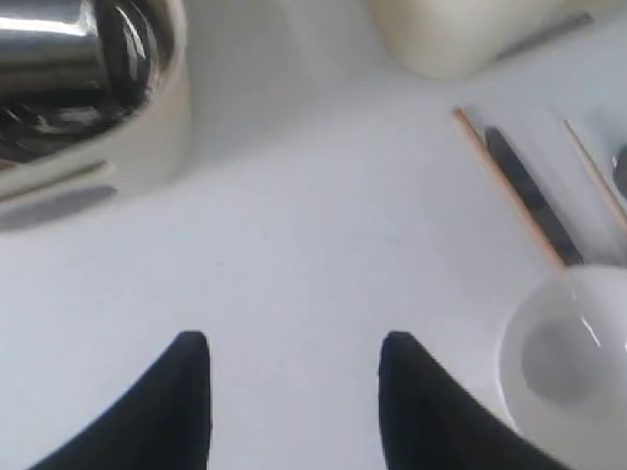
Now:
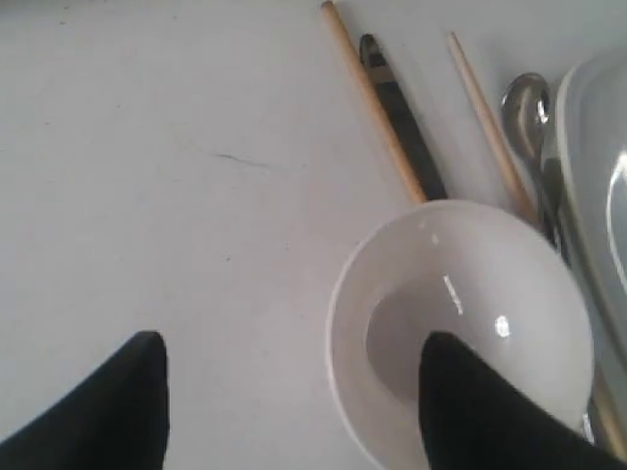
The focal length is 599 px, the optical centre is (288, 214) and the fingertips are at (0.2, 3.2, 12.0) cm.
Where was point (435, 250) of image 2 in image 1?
[574, 303]
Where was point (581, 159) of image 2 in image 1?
out of view
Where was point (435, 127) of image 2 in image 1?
[559, 195]
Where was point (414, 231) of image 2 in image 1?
[557, 292]
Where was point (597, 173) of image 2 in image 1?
out of view
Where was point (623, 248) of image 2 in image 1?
out of view
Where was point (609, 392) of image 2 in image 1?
out of view
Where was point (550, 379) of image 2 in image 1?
out of view
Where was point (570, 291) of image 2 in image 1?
out of view
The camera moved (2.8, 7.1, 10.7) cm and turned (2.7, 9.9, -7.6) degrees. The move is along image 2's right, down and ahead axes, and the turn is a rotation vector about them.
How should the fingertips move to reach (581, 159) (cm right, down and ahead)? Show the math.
Match in image 1: out of view, so can't triangulate
Depth by eye ~ 30.8 cm
Right of the camera ~ 14.9 cm
Down from the camera ~ -2.8 cm
Offset = (right, down, depth) - fingertips = (14.9, -2.8, 30.8) - (0.2, 3.2, 12.0) = (14.7, -6.0, 18.8) cm
Between the fingers? no
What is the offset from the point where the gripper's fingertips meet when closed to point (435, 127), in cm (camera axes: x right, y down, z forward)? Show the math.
Match in image 1: (559, 195)
Lens distortion: small
With the camera's turn undone = (559, 195) rotated by (-2.7, -9.9, 7.6) degrees = (441, 251)
Disparity in y = 251 - 127 = 124 px
Pixels from centre = 251 - 214 = 37 px
Depth = (focal length * move down - pixels from centre * move ahead) / disparity = (599 * 7.1 - 37 * 10.7) / 124 = (4252.9 - 395.9) / 124 = 3857 / 124 = 31.1 cm
Right of the camera = (x - centre x) * depth / focal length = (435 - 288) * 31.1 / 599 = 7.6 cm
Down from the camera = (y - centre y) * depth / focal length = (127 - 214) * 31.1 / 599 = -4.5 cm
Offset = (right, down, depth) - fingertips = (7.6, -4.5, 31.1) - (0.2, 3.2, 12.0) = (7.4, -7.7, 19.1) cm
Between the fingers? no
